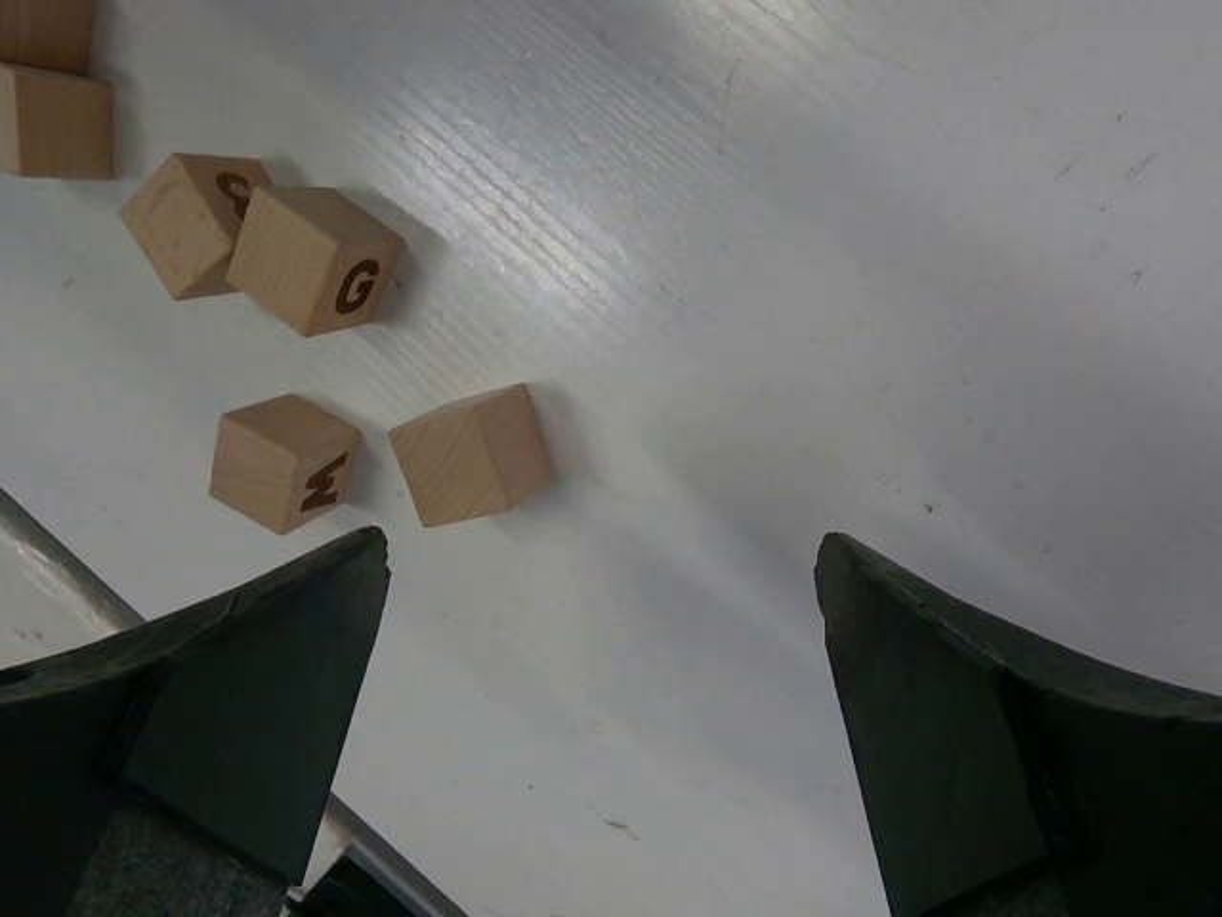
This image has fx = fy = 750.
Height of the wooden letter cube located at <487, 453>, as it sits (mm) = 29
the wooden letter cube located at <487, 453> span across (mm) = 39
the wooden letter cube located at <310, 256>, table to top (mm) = 29
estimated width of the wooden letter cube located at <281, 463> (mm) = 43
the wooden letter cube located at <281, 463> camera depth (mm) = 220
